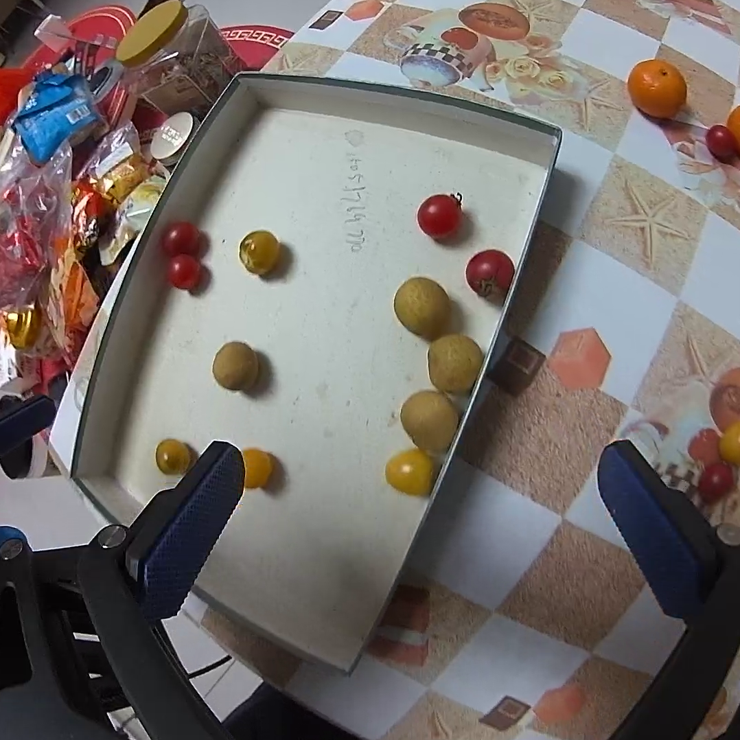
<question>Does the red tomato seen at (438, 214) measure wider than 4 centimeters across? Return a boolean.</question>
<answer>False</answer>
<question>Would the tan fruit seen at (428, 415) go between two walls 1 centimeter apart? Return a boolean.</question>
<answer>False</answer>
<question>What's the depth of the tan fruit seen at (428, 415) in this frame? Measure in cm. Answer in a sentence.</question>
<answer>The tan fruit seen at (428, 415) sits 18 centimeters from the camera.</answer>
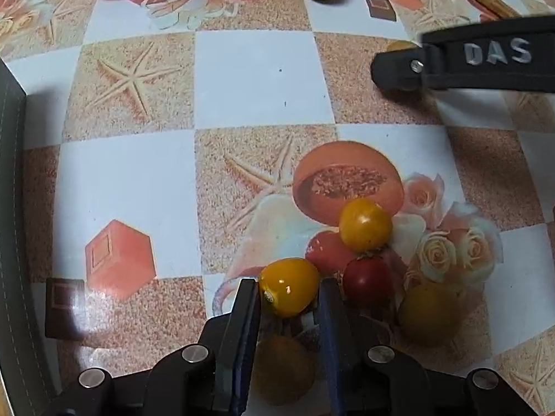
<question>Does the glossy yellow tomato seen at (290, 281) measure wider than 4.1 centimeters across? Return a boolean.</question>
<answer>False</answer>
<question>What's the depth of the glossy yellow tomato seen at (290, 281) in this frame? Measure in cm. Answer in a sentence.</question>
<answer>The glossy yellow tomato seen at (290, 281) sits 12 centimeters from the camera.</answer>
